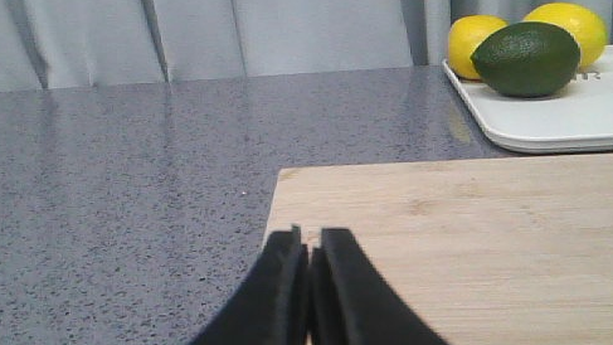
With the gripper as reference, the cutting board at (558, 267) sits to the right.
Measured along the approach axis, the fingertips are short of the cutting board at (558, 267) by 13 centimetres.
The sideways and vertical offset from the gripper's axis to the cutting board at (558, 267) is 11 centimetres to the right and 7 centimetres down.
